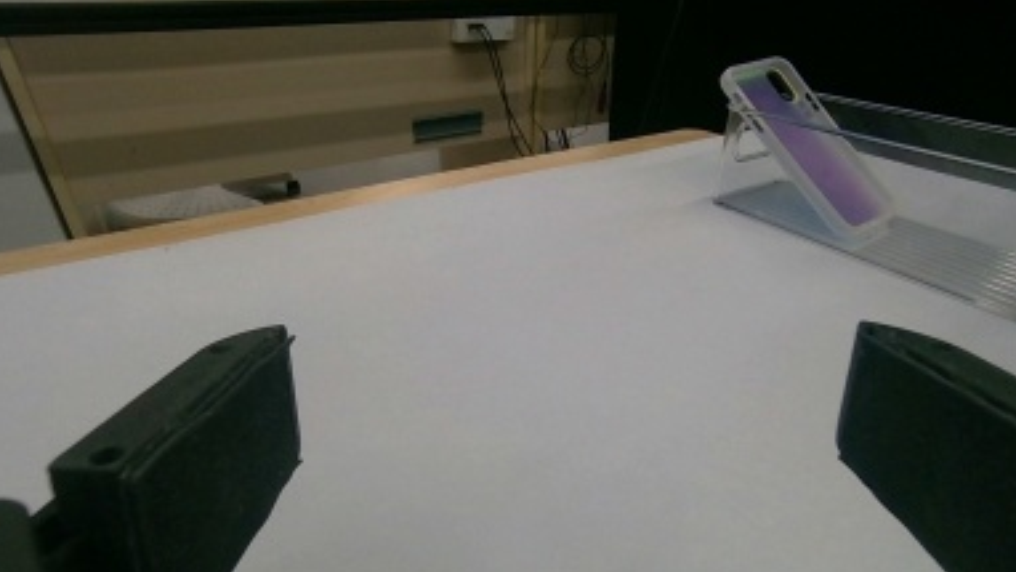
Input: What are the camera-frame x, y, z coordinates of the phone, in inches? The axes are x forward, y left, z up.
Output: (16.3, -7.6, 6.0)
